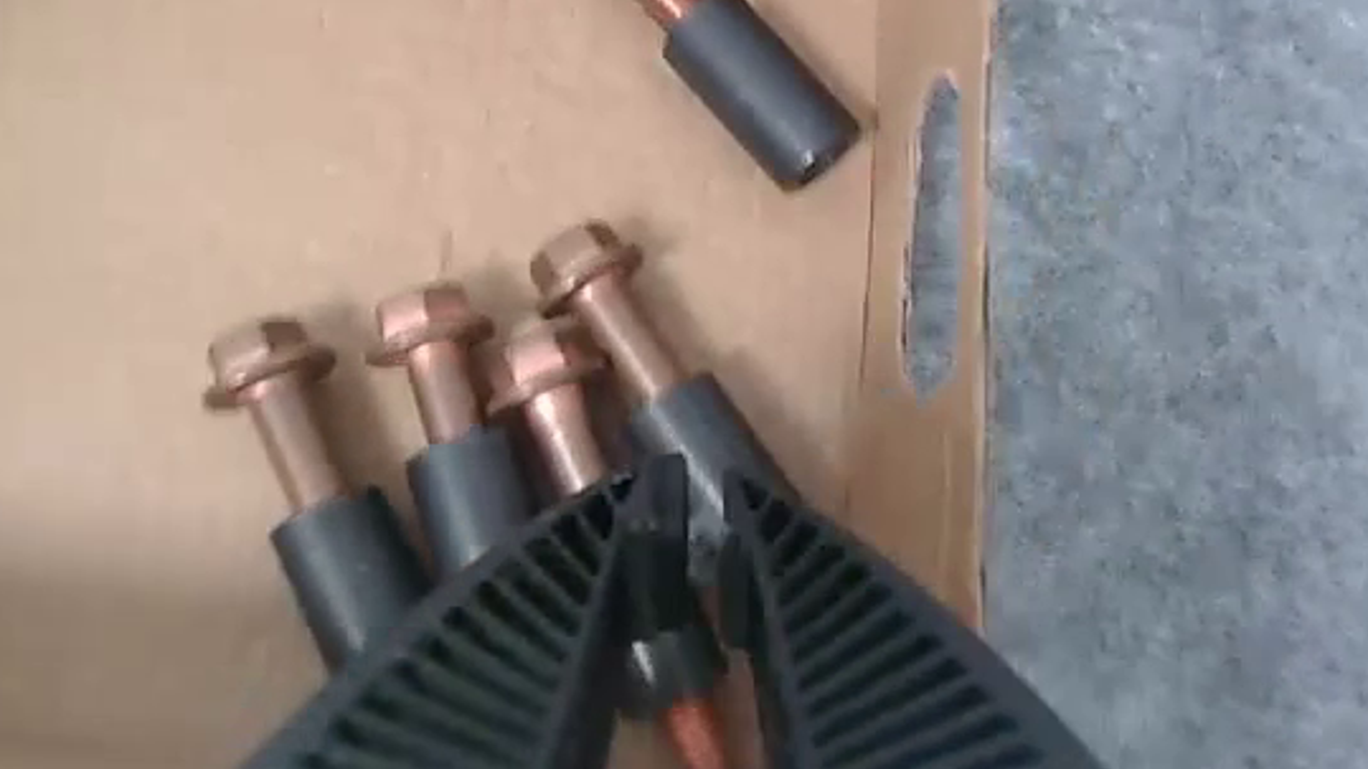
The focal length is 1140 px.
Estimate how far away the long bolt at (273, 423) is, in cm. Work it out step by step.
Real size ≈ 2.5 cm
Opposite edges: (263, 321), (279, 483)
Size in pixels = √((279 − 263)² + (483 − 321)²) = 163 px
Depth = focal length × real size / size in pixels = 1140 × 2.5 / 163 = 17.5 cm
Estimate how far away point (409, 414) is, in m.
0.190
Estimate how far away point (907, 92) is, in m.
0.184
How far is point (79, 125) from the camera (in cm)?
19.5
